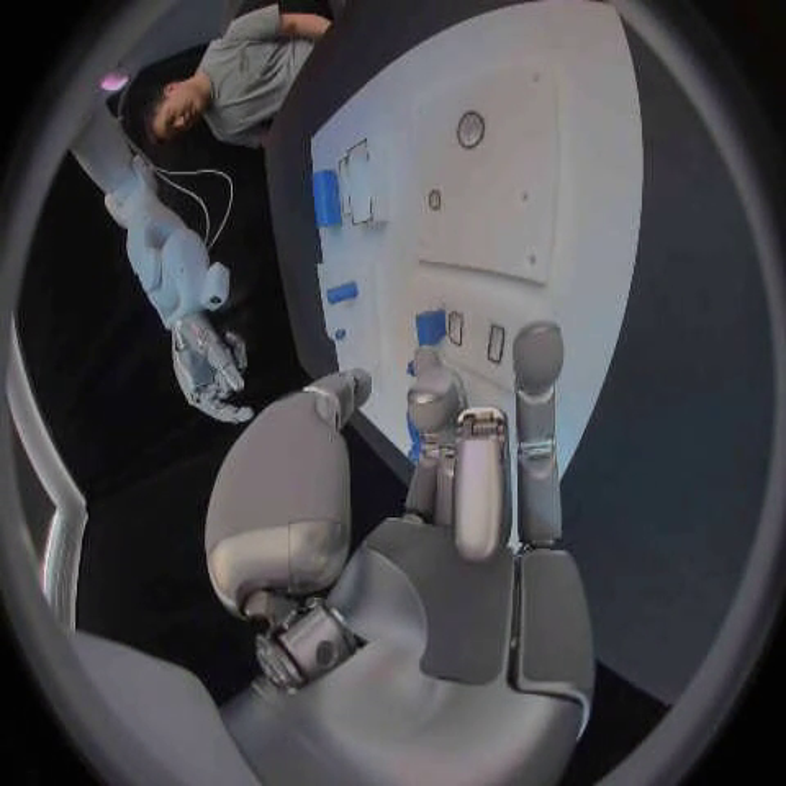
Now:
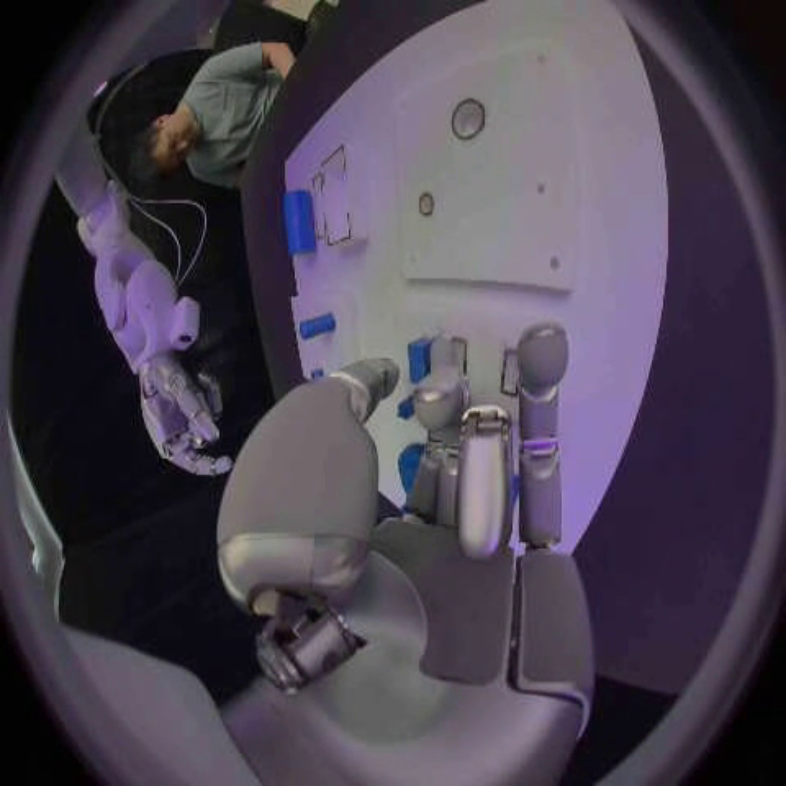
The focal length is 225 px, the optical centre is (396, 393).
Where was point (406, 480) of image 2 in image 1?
[412, 428]
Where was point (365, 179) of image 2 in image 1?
[385, 170]
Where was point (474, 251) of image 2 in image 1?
[470, 244]
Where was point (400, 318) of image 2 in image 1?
[412, 292]
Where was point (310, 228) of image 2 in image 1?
[336, 205]
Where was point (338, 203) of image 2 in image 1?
[361, 190]
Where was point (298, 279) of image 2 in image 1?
[323, 249]
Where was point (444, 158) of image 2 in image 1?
[450, 161]
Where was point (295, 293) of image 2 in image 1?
[321, 261]
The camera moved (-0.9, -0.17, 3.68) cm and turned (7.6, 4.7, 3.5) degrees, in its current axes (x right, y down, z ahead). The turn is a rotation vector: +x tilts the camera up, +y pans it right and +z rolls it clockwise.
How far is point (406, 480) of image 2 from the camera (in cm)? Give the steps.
Match in image 1: (412, 428)
Lens distortion: too large to triangulate
Depth ≈ 19.4 cm
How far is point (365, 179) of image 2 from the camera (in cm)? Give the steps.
Match in image 1: (385, 170)
Lens distortion: small
Without the rotation = (385, 170) rotated by (-7.6, -4.7, -3.5) degrees = (357, 222)
Disparity in y = 222 − 179 = 43 px
Pixels from centre = 222 − 393 = -171 px
Depth = (focal length × move down − pixels from centre × move ahead) ÷ disparity = (225 × (-0.17) − (-171) × 3.68) ÷ 43 = (-38.25 − (-629.28)) ÷ 43 = 591.03 ÷ 43 = 13.7 cm
